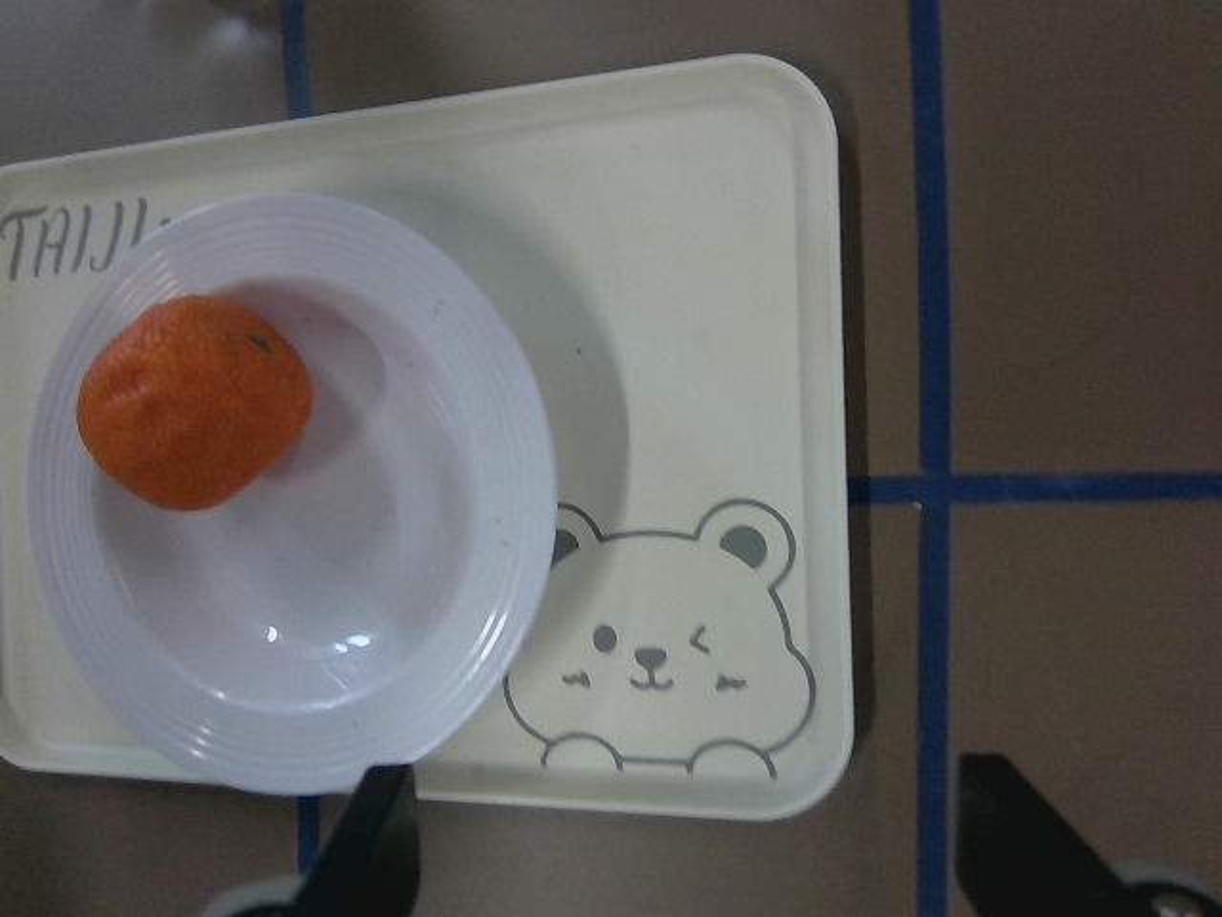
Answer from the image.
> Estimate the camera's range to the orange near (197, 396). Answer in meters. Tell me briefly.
About 0.303m.
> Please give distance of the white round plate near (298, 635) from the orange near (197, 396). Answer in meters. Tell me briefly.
That's roughly 0.111m.
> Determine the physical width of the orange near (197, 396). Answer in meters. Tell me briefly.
Roughly 0.075m.
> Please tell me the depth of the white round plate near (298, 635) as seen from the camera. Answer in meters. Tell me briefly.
I'd say 0.361m.
